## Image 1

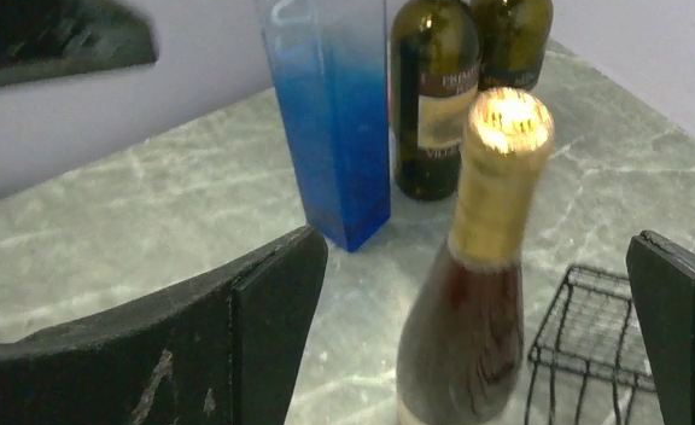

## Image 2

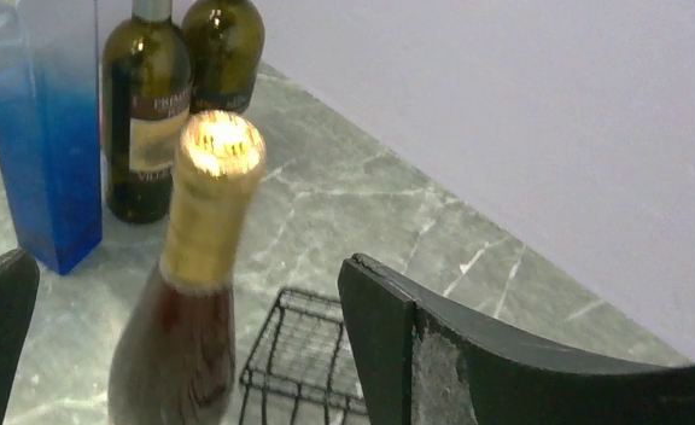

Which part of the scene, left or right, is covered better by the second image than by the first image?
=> right
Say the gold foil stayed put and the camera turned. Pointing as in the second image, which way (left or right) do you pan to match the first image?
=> left
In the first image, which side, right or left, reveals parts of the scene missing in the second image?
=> left
